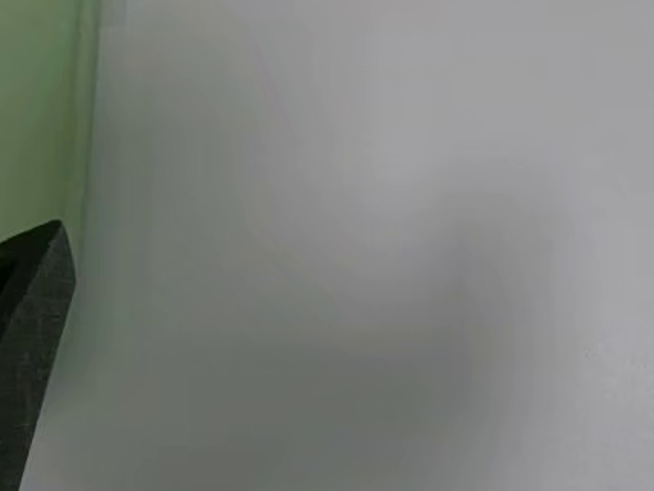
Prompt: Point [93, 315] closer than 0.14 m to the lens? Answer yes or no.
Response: no

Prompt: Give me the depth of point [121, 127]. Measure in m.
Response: about 0.261 m

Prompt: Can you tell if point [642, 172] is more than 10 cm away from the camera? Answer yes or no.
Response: yes

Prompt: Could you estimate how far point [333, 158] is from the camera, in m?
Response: about 0.256 m

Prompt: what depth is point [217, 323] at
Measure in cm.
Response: about 24.8 cm

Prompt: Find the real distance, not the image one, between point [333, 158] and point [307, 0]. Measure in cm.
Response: about 4.4 cm

